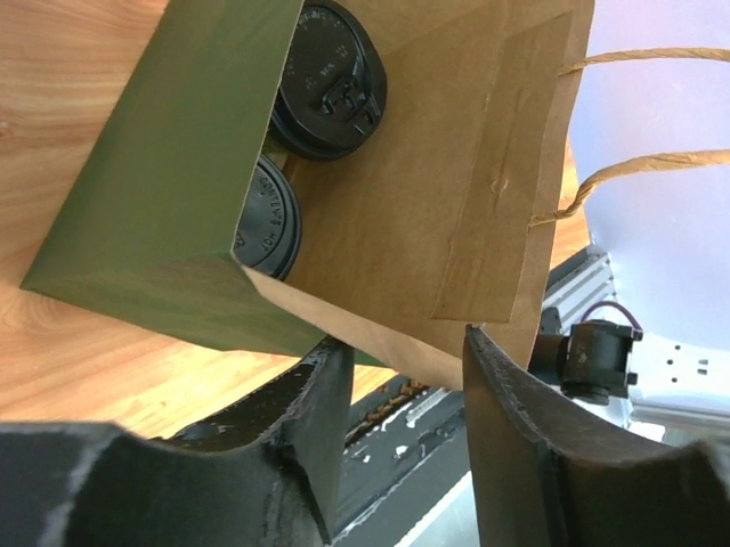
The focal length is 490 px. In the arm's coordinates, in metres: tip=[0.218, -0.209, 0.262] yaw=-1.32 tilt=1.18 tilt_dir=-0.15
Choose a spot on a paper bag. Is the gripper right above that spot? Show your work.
Paper bag: pixel (422, 259)
Going straight down, the gripper lands at: (408, 335)
Error right in the image ~ 0.057 m
Error up in the image ~ 0.036 m
Image right, in the arm's axes = (cos(yaw), sin(yaw)) = (cos(-1.32), sin(-1.32)) = (0.248, -0.969)
Image up, in the arm's axes = (-sin(yaw), cos(yaw)) = (0.969, 0.248)
Move = error right * image right + error up * image up = 0.057 * (0.248, -0.969) + 0.036 * (0.969, 0.248) = (0.049, -0.046) m
New position = tip + move = (0.218, -0.209) + (0.049, -0.046) = (0.267, -0.255) m
Distance to move = sqrt(0.049**2 + (-0.046)**2) = 0.067 m
Lined up (within 0.02 m)? 0.067 >= 0.02, so no
